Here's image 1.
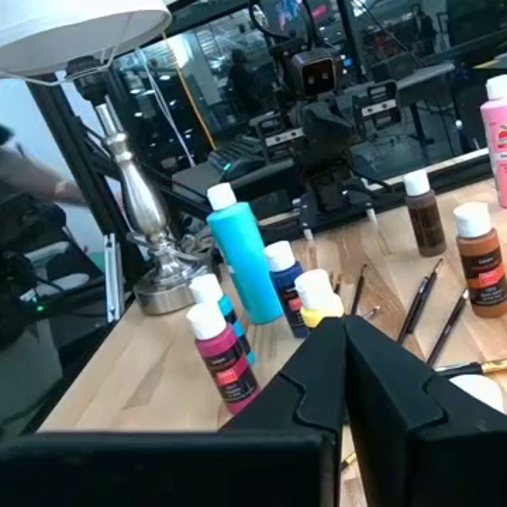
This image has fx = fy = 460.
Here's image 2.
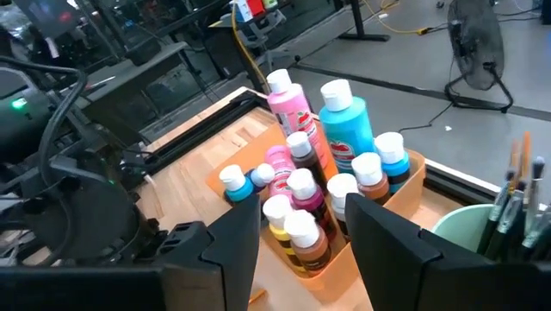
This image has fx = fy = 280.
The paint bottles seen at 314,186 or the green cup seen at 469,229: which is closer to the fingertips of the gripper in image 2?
the green cup
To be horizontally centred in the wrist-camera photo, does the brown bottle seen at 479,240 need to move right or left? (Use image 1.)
left
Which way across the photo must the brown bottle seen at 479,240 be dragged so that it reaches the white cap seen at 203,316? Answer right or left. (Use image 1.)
left
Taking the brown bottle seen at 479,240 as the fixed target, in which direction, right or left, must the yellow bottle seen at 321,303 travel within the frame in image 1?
right
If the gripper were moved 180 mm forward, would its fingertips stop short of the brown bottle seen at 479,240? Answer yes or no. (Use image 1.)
yes
